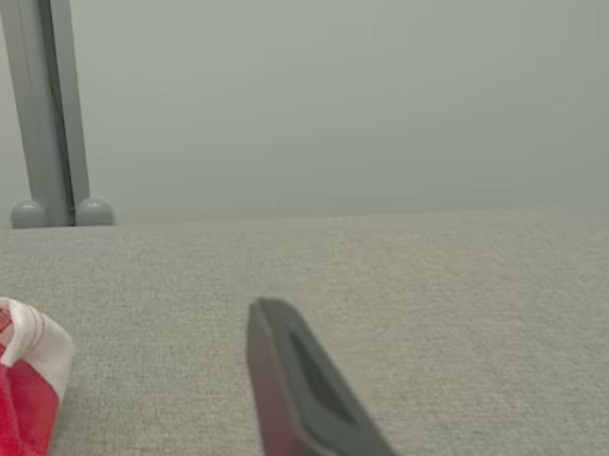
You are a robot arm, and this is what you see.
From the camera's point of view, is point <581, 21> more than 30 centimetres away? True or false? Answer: True
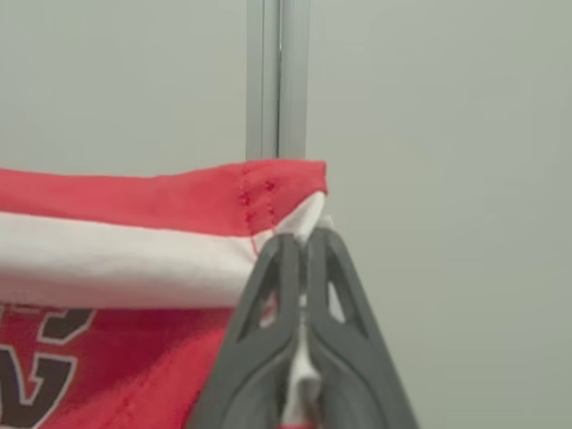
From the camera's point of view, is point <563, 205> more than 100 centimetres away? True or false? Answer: False
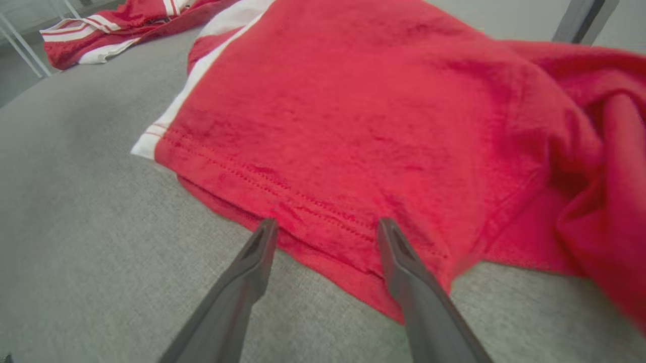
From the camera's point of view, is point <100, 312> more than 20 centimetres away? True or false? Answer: False
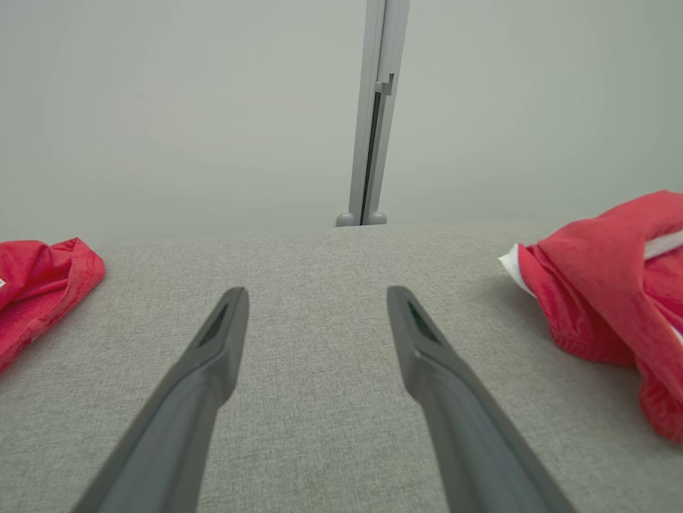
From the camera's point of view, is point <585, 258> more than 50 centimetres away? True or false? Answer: False
